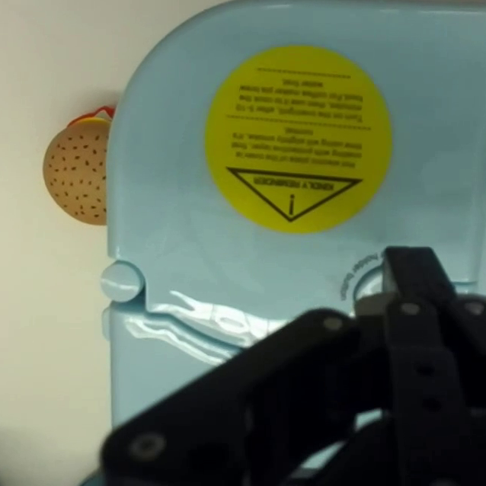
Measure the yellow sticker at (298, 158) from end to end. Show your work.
Real size ≈ 6.4 cm
Edge pixels: (298, 46), (298, 232)
Size in the image = 232 - 46 = 186 px
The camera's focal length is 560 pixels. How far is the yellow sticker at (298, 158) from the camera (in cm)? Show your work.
Depth = focal length * real size / size in the image = 560 * 6.4 / 186 = 19.3 cm
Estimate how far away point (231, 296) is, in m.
0.205
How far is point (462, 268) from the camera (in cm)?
20.3
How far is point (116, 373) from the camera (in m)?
0.215
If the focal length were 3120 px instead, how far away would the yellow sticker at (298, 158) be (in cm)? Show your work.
Depth = focal length * real size / size in the image = 3120 * 6.4 / 186 = 107.4 cm
